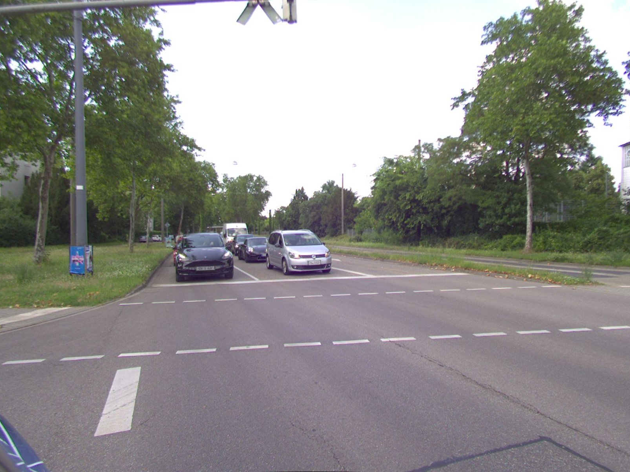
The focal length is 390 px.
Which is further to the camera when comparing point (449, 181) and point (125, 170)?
point (449, 181)

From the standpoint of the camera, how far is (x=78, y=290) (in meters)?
10.3

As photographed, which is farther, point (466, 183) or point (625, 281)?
point (466, 183)

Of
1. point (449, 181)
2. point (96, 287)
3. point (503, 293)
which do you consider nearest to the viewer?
point (503, 293)

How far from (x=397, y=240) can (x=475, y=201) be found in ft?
43.6

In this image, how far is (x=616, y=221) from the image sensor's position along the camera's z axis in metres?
26.8

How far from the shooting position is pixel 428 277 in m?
12.8

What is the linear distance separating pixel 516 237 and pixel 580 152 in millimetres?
9303

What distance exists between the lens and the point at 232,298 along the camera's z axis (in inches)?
370

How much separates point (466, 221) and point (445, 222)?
4291mm

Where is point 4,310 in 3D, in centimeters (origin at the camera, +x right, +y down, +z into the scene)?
(-678, 158, 859)

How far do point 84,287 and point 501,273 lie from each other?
12336 millimetres

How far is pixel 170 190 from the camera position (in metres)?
45.4

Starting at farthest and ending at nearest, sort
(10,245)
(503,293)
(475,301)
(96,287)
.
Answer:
(10,245) → (96,287) → (503,293) → (475,301)

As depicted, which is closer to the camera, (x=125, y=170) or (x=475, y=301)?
(x=475, y=301)

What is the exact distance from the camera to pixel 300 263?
44.8 feet

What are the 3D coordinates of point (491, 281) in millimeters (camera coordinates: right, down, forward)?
(5131, 1284, 11373)

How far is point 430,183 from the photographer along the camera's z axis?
31711mm

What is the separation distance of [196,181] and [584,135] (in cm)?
3503

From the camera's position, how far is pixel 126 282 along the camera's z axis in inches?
466

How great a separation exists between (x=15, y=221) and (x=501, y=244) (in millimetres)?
45090

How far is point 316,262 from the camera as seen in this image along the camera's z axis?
45.2ft

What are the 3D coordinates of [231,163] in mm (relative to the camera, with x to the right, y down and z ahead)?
(-7754, -6557, 36436)
